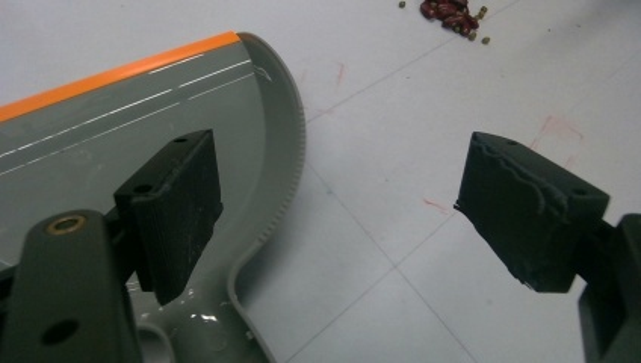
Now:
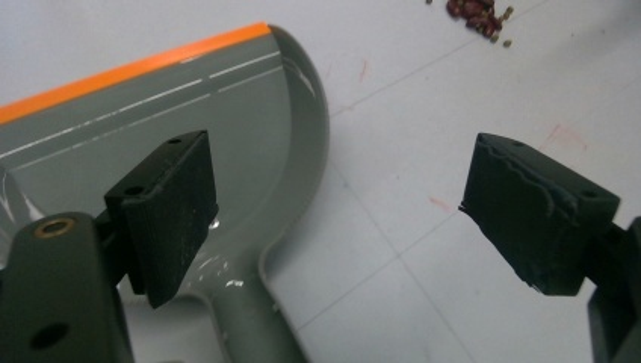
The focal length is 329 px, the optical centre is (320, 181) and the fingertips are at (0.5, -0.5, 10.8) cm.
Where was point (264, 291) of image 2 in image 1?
[237, 318]
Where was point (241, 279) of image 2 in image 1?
[209, 306]
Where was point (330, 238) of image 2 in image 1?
[315, 252]
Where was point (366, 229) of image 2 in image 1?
[356, 239]
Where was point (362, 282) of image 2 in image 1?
[356, 301]
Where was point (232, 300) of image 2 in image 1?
[197, 331]
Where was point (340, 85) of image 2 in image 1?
[317, 89]
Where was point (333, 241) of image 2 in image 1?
[319, 255]
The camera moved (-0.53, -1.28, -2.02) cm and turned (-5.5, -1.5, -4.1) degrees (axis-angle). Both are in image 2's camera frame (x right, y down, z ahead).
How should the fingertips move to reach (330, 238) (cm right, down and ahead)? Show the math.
In image 1: (315, 252)
Lens distortion: small
With the camera's turn undone = (315, 252) rotated by (5.5, 1.5, 4.1) degrees = (320, 219)
Shift in y = 219 − 238 = -19 px
Pixels from centre = 219 − 181 = 38 px
Depth = (focal length × move down − pixels from centre × move ahead) ÷ shift = (329 × (-1.28) − 38 × (-2.02)) ÷ (-19) = (-421.12 − (-76.76)) ÷ (-19) = -344.36 ÷ (-19) = 18.1 cm
Right of the camera = (x − centre x) × depth ÷ focal length = (330 − 320) × 18.1 ÷ 329 = 0.6 cm
Down from the camera = (y − centre y) × depth ÷ focal length = (238 − 181) × 18.1 ÷ 329 = 3.1 cm
Offset = (right, down, depth) − fingertips = (0.6, 3.1, 18.1) − (0.5, -0.5, 10.8) = (0.1, 3.6, 7.3) cm
Between the fingers? no
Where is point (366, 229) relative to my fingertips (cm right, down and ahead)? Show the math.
In image 1: (356, 239)
Lens distortion: small
With the camera's turn undone = (356, 239) rotated by (5.5, 1.5, 4.1) degrees = (361, 210)
Shift in y = 210 − 229 = -19 px
Pixels from centre = 210 − 181 = 29 px
Depth = (focal length × move down − pixels from centre × move ahead) ÷ shift = (329 × (-1.28) − 29 × (-2.02)) ÷ (-19) = (-421.12 − (-58.58)) ÷ (-19) = -362.54 ÷ (-19) = 19.1 cm
Right of the camera = (x − centre x) × depth ÷ focal length = (366 − 320) × 19.1 ÷ 329 = 2.7 cm
Down from the camera = (y − centre y) × depth ÷ focal length = (229 − 181) × 19.1 ÷ 329 = 2.8 cm
Offset = (right, down, depth) − fingertips = (2.7, 2.8, 19.1) − (0.5, -0.5, 10.8) = (2.2, 3.3, 8.3) cm
Between the fingers? no
